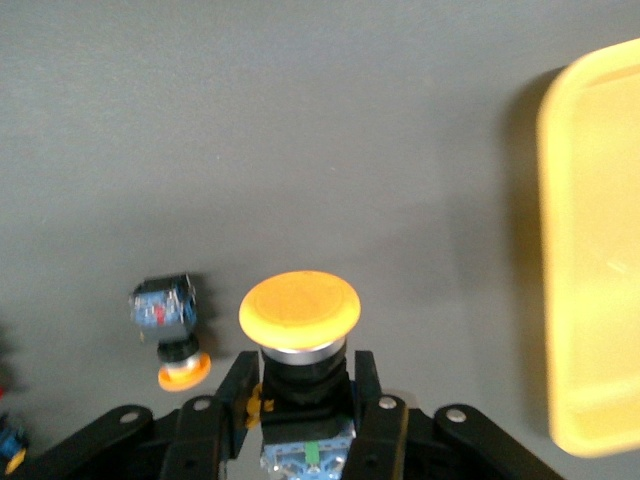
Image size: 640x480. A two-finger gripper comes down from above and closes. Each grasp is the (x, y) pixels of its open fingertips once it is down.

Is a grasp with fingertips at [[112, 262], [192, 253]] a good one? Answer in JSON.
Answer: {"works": false, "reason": "misses"}

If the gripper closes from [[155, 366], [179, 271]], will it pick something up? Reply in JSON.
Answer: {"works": true}

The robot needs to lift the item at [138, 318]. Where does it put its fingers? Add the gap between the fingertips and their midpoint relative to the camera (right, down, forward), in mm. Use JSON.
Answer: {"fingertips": [[141, 346], [219, 299]], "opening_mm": 77, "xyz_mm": [-109, 63, 295]}

